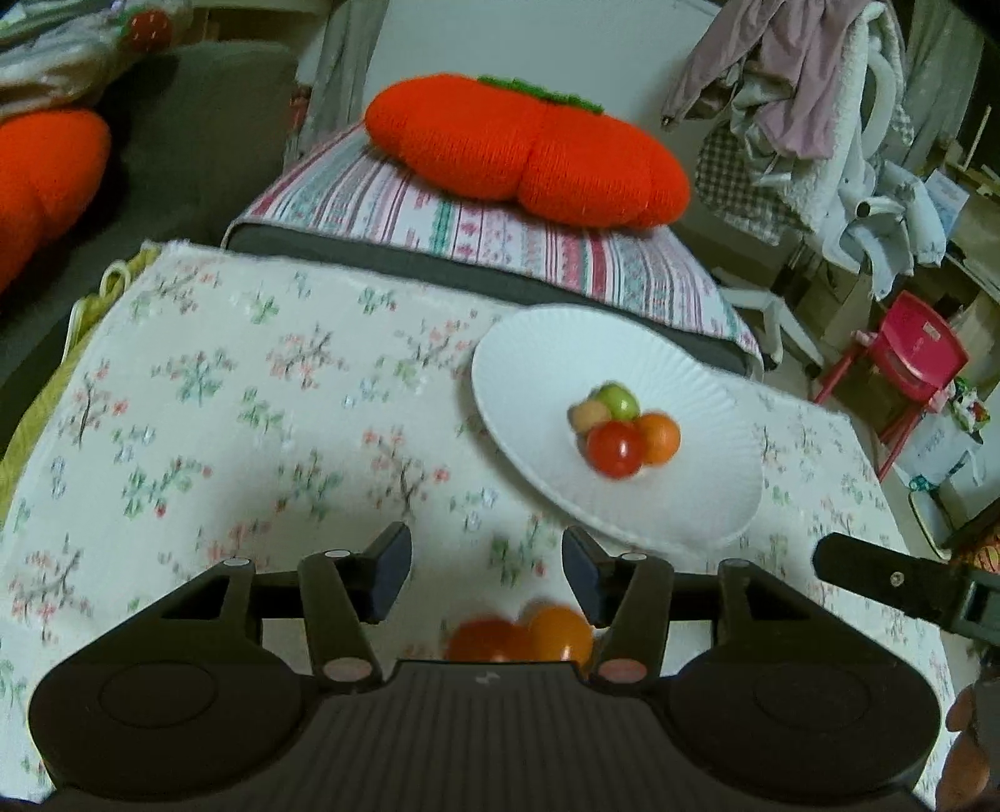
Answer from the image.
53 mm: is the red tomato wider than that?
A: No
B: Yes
A
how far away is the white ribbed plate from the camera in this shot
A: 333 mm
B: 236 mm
A
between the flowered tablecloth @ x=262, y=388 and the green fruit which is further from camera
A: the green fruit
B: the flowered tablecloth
A
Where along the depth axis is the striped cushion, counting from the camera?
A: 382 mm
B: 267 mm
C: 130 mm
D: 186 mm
A
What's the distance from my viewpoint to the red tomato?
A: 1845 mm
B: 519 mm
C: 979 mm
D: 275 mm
D
